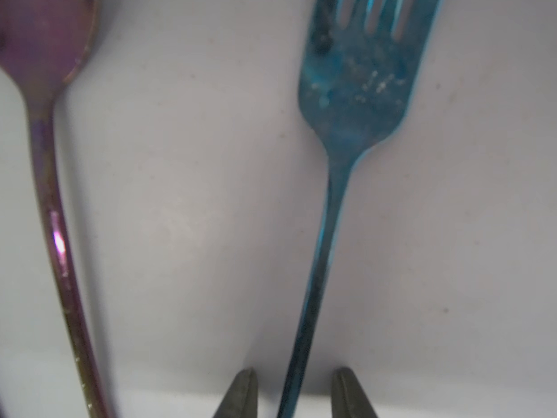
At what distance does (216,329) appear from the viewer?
8.8cm

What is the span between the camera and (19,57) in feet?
0.214

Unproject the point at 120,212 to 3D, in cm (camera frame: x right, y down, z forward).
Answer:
(-3.9, 0.1, 7.9)

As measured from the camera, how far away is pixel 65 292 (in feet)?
0.282

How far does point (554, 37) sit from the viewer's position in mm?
58

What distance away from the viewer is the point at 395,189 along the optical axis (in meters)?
0.071

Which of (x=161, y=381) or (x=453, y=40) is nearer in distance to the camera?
(x=453, y=40)

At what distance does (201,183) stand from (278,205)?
19mm

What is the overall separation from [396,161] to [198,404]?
0.092 metres

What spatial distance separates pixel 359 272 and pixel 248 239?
0.030 m

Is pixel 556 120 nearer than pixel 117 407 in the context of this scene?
Yes

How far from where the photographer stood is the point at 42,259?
0.280 feet

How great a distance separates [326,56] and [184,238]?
0.053 metres

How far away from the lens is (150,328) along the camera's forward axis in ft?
0.296

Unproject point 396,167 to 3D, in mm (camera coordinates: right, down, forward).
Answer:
(28, -9, 69)

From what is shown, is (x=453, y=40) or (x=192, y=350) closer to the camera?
(x=453, y=40)

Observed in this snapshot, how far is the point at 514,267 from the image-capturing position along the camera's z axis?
0.074 m

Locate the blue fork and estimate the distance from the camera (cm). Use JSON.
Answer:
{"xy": [360, 80], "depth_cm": 6.2}
